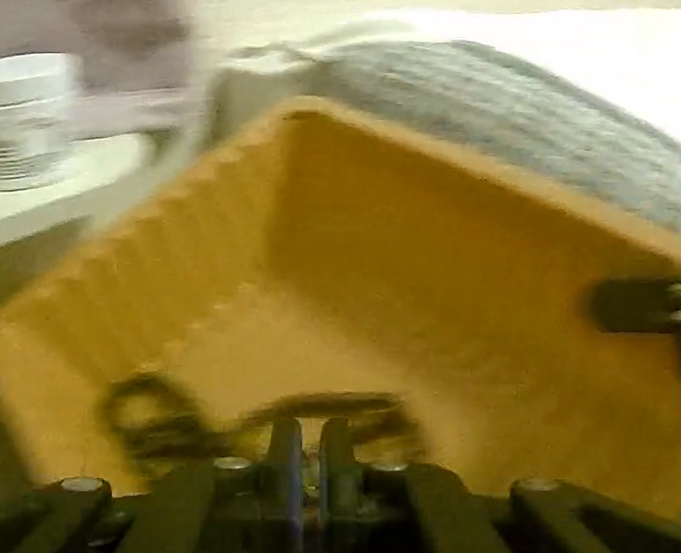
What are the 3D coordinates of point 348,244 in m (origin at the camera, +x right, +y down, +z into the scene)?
(0.004, -0.016, 0.345)

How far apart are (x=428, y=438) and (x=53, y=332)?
0.17 meters

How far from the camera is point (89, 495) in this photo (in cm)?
8.7

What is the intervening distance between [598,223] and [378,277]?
122 mm

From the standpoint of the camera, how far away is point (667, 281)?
0.714 ft

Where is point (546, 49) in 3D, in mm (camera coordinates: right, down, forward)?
(169, -184, 528)

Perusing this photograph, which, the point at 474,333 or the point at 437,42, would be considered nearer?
the point at 474,333

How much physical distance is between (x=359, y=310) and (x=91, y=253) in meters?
0.13

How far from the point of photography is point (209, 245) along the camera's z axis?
1.119ft

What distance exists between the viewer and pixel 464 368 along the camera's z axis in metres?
0.29

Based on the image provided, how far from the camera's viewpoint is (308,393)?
0.972 feet

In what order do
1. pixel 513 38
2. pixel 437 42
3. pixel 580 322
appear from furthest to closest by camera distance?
pixel 513 38 > pixel 437 42 > pixel 580 322

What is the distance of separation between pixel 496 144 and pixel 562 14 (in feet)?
1.54

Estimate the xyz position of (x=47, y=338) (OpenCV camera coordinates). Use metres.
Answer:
(-0.134, 0.029, 0.298)

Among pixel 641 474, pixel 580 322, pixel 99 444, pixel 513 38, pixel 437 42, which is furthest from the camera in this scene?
pixel 513 38

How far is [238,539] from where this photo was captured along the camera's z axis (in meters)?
0.09

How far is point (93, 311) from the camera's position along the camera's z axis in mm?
311

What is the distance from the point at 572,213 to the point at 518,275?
0.139ft

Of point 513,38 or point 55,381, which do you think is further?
point 513,38

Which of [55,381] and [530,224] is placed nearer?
[530,224]

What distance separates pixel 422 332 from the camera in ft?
1.01

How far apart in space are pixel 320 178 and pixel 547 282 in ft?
0.44

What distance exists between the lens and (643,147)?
0.34 metres
